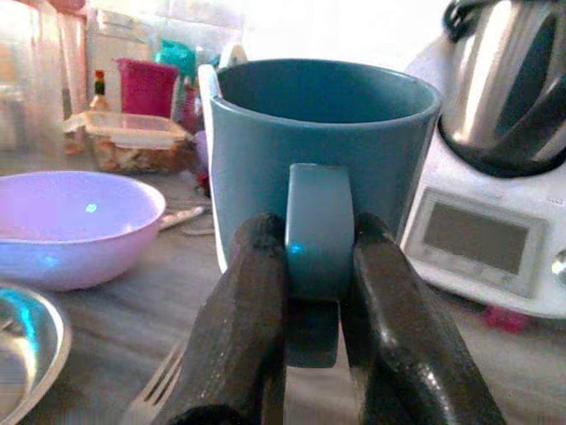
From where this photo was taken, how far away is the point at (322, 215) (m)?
0.077 m

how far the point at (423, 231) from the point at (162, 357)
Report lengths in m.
0.265 m

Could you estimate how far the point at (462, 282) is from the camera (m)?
0.339 m

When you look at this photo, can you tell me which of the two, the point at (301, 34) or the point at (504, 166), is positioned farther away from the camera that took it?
the point at (301, 34)

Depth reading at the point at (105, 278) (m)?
0.264 m

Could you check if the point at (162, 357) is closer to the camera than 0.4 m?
yes

